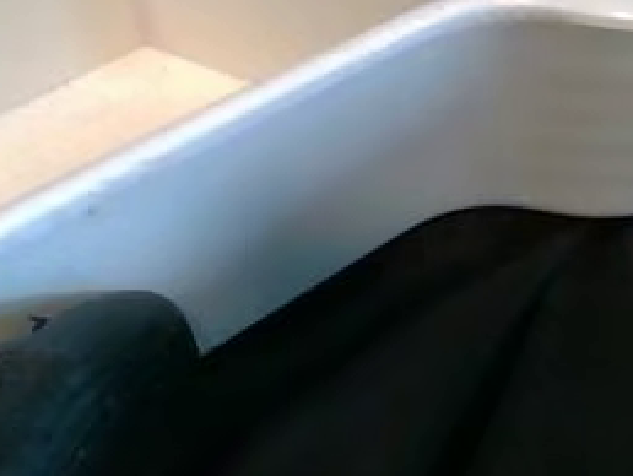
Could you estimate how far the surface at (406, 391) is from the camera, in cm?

10.6 centimeters

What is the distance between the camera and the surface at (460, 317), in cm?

11.1 centimeters

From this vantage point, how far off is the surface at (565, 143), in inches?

4.4 inches

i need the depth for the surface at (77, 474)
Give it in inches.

2.9 inches

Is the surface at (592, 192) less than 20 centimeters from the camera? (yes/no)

Yes

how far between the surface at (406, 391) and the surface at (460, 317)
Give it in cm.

1.1 centimeters

